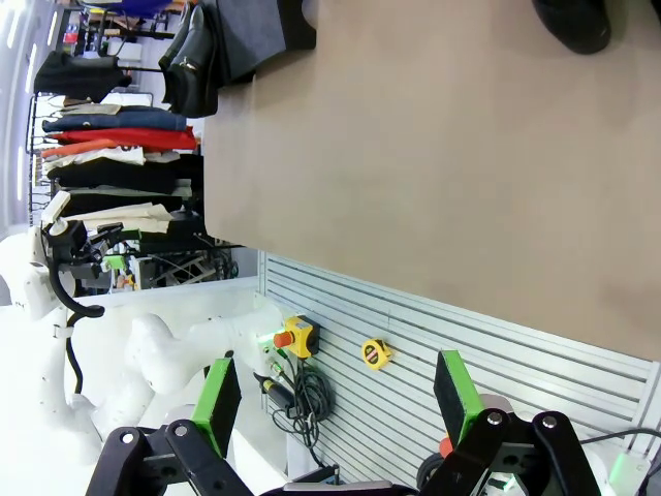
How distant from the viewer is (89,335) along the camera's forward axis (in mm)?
1575

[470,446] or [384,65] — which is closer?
[470,446]

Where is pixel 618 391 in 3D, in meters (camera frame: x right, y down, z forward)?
(0.386, 0.180, 0.370)

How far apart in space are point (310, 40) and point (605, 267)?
0.56m

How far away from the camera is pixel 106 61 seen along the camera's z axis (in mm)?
1459

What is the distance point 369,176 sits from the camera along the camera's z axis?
0.53 m

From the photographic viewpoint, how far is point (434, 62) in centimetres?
41.3

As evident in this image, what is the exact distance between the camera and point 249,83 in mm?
782

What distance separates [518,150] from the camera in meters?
0.35

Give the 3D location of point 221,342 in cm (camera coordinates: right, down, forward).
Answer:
(-26.5, 21.5, 89.0)

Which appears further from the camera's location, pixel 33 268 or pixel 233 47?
pixel 233 47

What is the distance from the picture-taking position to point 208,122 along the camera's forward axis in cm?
98.3

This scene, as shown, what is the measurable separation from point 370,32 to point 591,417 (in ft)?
2.10

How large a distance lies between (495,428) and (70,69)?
2003 mm

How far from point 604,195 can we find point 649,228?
0.06 meters

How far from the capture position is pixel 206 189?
1025 millimetres

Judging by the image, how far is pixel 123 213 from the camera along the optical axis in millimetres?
1691

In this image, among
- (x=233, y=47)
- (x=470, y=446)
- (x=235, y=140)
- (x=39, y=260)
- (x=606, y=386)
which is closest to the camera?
(x=470, y=446)

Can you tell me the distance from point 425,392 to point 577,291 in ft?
1.34

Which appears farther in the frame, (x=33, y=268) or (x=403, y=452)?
(x=403, y=452)

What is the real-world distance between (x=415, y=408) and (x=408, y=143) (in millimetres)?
491

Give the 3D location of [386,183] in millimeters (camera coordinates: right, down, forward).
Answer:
(79, -98, 502)

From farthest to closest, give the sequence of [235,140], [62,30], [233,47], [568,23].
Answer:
[62,30]
[235,140]
[233,47]
[568,23]
